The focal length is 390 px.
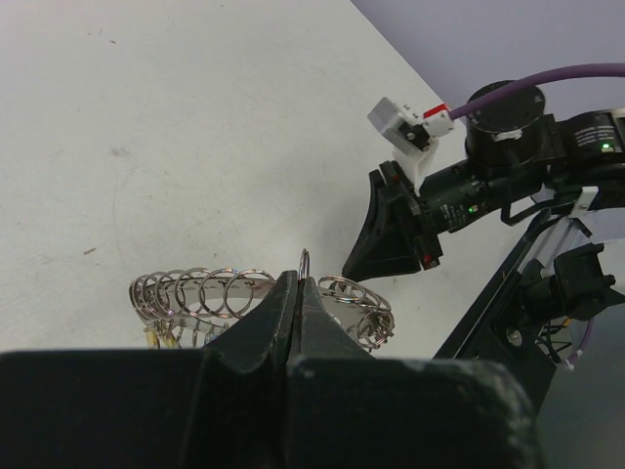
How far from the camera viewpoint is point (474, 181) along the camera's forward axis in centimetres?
33.6

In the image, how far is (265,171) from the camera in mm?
527

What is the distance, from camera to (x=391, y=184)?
35.1cm

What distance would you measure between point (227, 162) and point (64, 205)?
0.195m

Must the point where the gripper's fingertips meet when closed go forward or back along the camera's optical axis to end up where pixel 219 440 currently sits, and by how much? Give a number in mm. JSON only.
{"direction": "back", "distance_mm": 104}

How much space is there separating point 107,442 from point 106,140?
49.7 centimetres

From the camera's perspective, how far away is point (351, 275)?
1.344 feet

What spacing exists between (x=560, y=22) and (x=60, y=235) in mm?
821

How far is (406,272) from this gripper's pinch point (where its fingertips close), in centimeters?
26.2

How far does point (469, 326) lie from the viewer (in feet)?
1.821

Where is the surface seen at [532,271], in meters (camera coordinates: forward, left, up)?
(0.661, -0.385, -0.056)

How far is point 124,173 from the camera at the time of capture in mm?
442

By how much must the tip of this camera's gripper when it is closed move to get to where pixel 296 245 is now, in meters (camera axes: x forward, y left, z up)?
(0.344, 0.013, 0.008)

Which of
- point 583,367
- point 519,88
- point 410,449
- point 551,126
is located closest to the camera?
point 410,449

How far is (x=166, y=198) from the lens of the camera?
1.478 ft

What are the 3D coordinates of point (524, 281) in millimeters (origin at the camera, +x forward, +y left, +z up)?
(630, -355, -71)

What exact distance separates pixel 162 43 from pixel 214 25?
105 millimetres

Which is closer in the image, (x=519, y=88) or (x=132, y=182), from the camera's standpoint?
(x=519, y=88)

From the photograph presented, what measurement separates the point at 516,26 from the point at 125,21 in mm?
665

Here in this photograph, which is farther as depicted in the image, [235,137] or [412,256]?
[235,137]

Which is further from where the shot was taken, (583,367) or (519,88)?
(583,367)

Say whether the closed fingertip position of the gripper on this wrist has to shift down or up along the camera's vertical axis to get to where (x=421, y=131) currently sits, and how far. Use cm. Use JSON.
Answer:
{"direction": "up", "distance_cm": 10.2}

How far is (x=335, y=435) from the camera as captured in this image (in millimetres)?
30

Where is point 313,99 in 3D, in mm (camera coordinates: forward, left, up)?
(635, -6, 231)

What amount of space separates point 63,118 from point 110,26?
178mm

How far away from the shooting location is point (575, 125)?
12.65 inches

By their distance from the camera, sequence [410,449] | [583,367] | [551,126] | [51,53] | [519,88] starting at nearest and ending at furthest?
[410,449], [519,88], [551,126], [51,53], [583,367]
